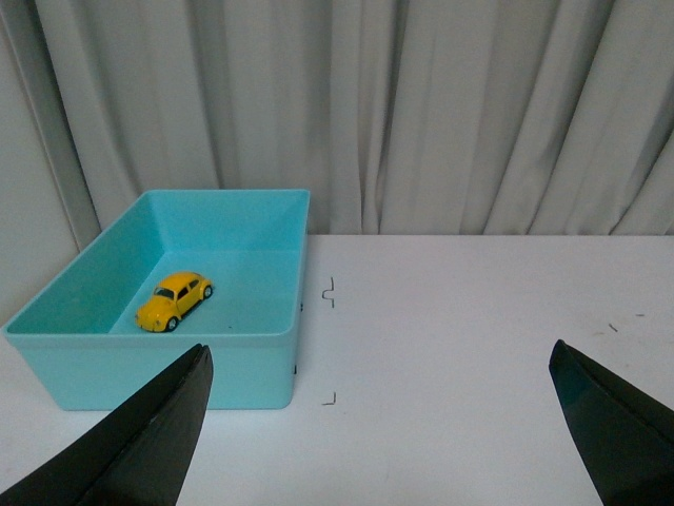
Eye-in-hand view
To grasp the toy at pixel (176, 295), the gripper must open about 0.05 meters.
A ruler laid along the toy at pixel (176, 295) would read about 0.09 meters.
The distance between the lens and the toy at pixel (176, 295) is 0.48 meters.
